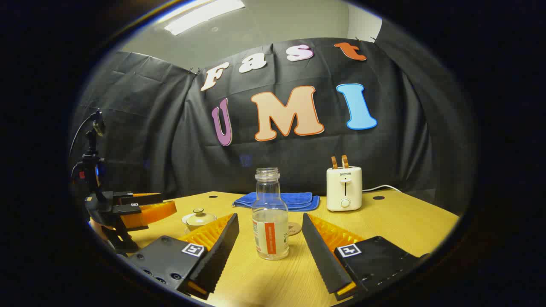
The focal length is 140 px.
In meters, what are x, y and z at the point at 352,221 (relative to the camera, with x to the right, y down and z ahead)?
(0.243, 0.221, 0.322)

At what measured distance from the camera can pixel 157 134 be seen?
76.3 centimetres

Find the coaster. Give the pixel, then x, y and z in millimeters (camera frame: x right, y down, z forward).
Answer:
(294, 228), at (59, 224, 330)

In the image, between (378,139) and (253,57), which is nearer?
(378,139)

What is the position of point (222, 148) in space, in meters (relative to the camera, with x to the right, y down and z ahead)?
(-0.340, -0.067, 0.873)

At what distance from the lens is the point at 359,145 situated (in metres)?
0.597

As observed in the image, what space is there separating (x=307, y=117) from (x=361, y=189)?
49.2 centimetres

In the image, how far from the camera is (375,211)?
13.34 inches

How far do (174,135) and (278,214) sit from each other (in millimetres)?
1126

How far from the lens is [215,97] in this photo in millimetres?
915

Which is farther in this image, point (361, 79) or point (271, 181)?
point (361, 79)

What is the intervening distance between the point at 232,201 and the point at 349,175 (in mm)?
560

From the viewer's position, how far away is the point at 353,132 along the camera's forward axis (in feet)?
1.997

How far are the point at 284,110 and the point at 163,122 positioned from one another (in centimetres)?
95.6

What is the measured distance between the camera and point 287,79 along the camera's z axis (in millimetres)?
738

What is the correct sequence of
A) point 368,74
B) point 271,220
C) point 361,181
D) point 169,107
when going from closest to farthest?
point 271,220 < point 361,181 < point 368,74 < point 169,107

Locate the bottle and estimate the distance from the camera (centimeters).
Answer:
(270, 215), 18.4 centimeters

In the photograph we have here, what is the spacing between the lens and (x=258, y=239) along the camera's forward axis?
7.34 inches

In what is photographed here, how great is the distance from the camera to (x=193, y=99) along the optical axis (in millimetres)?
945

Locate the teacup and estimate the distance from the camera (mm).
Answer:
(198, 219), 258 mm
